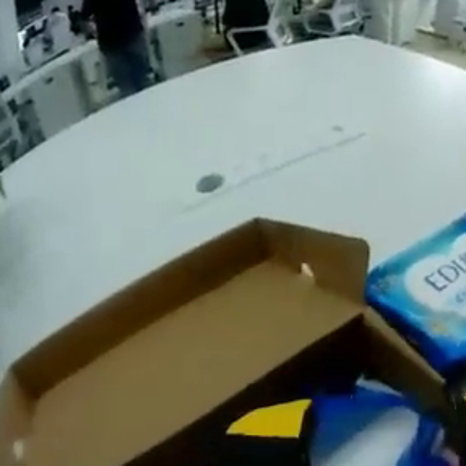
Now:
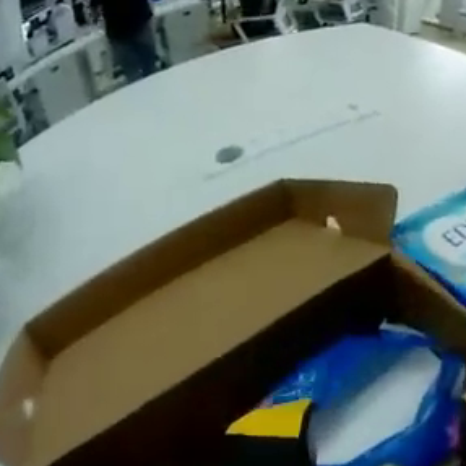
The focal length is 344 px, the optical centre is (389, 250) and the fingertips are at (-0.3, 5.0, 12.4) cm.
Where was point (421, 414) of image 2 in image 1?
out of view
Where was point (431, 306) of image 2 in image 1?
[405, 368]
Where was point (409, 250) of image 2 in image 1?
[390, 296]
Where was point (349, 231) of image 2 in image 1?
[323, 281]
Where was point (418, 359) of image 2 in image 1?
[393, 418]
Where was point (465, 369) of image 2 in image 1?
[443, 429]
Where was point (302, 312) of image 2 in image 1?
[271, 377]
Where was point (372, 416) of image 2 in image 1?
out of view
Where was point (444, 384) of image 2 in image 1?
[420, 445]
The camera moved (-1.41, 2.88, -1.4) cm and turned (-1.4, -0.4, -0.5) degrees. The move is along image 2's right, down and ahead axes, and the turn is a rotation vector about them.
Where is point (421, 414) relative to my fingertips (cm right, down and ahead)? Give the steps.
Same point in image 1: out of view, so can't triangulate
Depth by eye ~ 17.2 cm
Right of the camera ~ 1.8 cm
Down from the camera ~ 9.0 cm
Offset = (right, down, depth) - fingertips = (1.8, 9.0, 17.2) - (-0.3, 5.0, 12.4) = (2.1, 4.0, 4.8) cm
Would closing now pinch that exact spot? no
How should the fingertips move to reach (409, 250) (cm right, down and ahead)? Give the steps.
Same point in image 1: (390, 296)
Lens distortion: small
With the camera's turn undone = (390, 296) rotated by (1.4, 0.4, 0.5) degrees = (392, 287)
Shift in y = 287 - 250 = 37 px
Pixels from centre = 287 - 250 = 37 px
Depth = (focal length * move down - pixels from centre * move ahead) / shift = (344 * 2.88 - 37 * (-1.4)) / 37 = (990.72 - (-51.8)) / 37 = 1042.52 / 37 = 28.2 cm
Right of the camera = (x - centre x) * depth / focal length = (409 - 389) * 28.2 / 344 = 1.6 cm
Down from the camera = (y - centre y) * depth / focal length = (250 - 250) * 28.2 / 344 = 0.0 cm
Offset = (right, down, depth) - fingertips = (1.6, 0.0, 28.2) - (-0.3, 5.0, 12.4) = (1.9, -5.0, 15.8) cm
Would closing now pinch that exact spot? no
